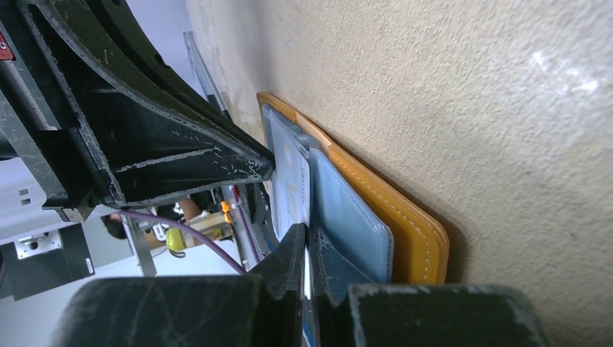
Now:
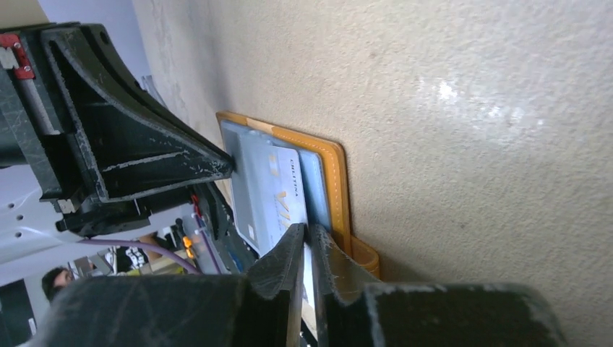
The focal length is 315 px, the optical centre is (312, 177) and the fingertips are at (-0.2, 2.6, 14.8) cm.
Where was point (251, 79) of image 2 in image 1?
[308, 64]
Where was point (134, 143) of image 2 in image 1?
[154, 135]
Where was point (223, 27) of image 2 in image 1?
out of view
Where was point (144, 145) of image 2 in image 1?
[167, 139]
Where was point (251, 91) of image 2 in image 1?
[306, 80]
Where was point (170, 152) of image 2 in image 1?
[197, 148]
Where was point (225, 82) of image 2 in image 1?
[270, 59]
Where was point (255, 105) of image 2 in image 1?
[310, 100]
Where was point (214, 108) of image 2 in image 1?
[255, 86]
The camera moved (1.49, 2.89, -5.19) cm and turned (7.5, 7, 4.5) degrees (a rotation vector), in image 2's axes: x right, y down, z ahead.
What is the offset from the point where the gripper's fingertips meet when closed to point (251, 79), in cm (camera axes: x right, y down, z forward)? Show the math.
Match in image 1: (308, 64)
Lens distortion: small
Without the rotation = (308, 64) rotated by (-7.5, -7, -4.5) degrees = (263, 110)
Parallax in y = 110 − 79 = 31 px
Pixels from centre = 110 − 177 = -67 px
Depth = (focal length × move down − pixels from centre × move ahead) ÷ parallax = (315 × 2.89 − (-67) × (-5.19)) ÷ 31 = (910.35 − 347.73) ÷ 31 = 562.62 ÷ 31 = 18.1 cm
Right of the camera = (x − centre x) × depth ÷ focal length = (251 − 312) × 18.1 ÷ 315 = -3.5 cm
Down from the camera = (y − centre y) × depth ÷ focal length = (79 − 177) × 18.1 ÷ 315 = -5.6 cm
From the fingertips = (right, down, depth) − fingertips = (-3.5, -5.6, 18.1) − (-0.2, 2.6, 14.8) = (-3.3, -8.2, 3.3) cm
Between the fingers? no
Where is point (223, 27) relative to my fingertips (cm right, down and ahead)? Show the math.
Match in image 1: out of view, so can't triangulate
Depth ≈ 19.3 cm
Right of the camera = (x − centre x) × depth ÷ focal length = (223 − 312) × 19.3 ÷ 315 = -5.5 cm
Down from the camera = (y − centre y) × depth ÷ focal length = (27 − 177) × 19.3 ÷ 315 = -9.2 cm
From the fingertips = (right, down, depth) − fingertips = (-5.5, -9.2, 19.3) − (-0.2, 2.6, 14.8) = (-5.3, -11.8, 4.5) cm
Between the fingers? no
